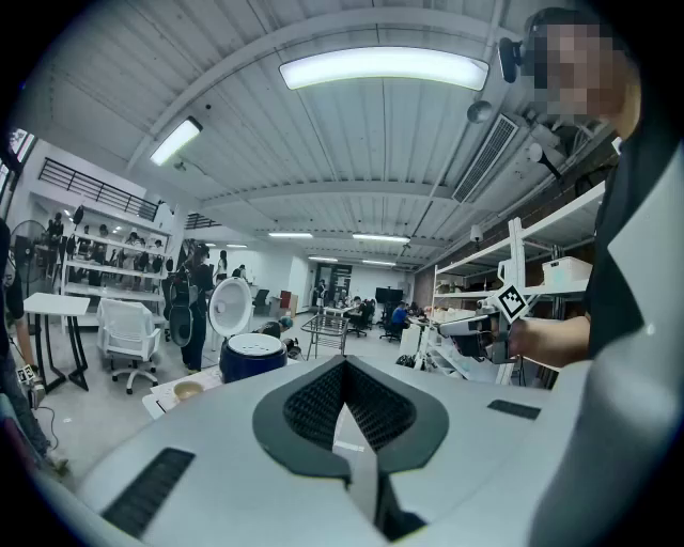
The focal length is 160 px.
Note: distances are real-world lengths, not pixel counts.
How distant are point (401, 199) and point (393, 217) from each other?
686 millimetres

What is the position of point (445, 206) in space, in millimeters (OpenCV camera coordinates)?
(1846, -1257, 2444)

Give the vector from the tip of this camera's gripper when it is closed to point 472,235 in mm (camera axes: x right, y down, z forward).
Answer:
(1656, -585, 1567)

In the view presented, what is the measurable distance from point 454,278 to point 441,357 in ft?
5.374

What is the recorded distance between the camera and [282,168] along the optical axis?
6.782 feet

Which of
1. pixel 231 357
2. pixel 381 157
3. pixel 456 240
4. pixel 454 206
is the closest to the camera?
pixel 231 357

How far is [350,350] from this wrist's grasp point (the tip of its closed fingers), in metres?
3.736

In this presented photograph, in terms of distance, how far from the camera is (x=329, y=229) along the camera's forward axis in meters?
4.336

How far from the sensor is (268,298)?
514.5cm

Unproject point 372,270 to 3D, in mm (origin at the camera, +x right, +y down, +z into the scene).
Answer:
(1101, -237, 5524)

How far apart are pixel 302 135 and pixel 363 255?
13.508 feet

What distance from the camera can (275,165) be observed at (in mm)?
2003

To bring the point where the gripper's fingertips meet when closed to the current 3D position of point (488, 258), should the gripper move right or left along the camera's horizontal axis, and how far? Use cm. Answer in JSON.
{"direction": "right", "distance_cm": 176.0}

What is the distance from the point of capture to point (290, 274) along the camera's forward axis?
5.088 meters

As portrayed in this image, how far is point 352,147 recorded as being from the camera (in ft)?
5.328

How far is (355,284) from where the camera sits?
18.128 ft

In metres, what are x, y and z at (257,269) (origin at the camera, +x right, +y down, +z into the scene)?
(-2.807, -0.269, 5.109)

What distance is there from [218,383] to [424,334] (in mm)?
3773

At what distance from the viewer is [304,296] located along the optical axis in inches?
214.82

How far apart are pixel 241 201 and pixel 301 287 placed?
132.58 inches

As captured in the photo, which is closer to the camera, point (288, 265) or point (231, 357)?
point (231, 357)

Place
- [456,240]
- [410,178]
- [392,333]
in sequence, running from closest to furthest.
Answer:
[410,178]
[456,240]
[392,333]

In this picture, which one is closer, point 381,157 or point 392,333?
point 381,157

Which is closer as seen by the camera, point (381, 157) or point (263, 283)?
point (381, 157)

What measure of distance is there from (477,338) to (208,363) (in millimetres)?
2790

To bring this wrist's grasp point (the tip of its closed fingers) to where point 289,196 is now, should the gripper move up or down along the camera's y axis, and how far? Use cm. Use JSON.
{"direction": "up", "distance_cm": 142.8}

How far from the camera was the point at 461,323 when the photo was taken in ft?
0.900
